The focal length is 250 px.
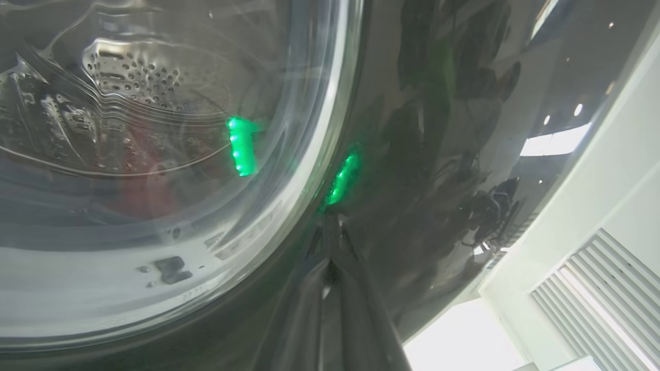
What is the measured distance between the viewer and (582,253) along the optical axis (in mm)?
1640

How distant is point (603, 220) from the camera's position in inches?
59.46

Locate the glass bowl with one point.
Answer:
(154, 216)

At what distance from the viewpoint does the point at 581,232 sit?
161.8cm

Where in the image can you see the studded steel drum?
(133, 77)
